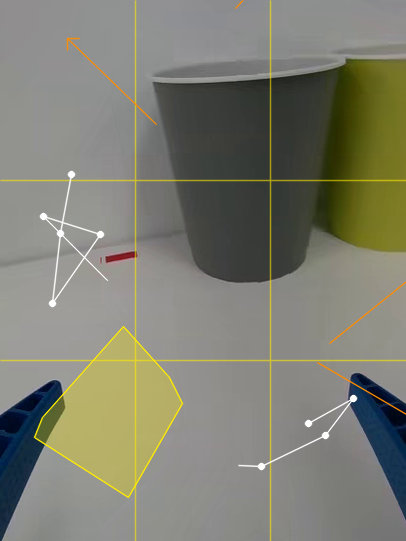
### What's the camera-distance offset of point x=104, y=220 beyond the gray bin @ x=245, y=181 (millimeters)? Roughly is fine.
168 millimetres

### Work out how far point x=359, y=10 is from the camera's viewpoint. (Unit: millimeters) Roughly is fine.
503 millimetres

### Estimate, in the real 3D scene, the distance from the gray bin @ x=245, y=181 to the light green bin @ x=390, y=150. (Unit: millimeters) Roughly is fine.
180 millimetres

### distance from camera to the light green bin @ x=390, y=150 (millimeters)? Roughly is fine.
431 millimetres

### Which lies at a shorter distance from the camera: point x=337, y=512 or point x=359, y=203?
Point x=337, y=512

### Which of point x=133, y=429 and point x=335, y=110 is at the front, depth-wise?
Point x=133, y=429

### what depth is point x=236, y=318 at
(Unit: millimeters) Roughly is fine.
411 millimetres

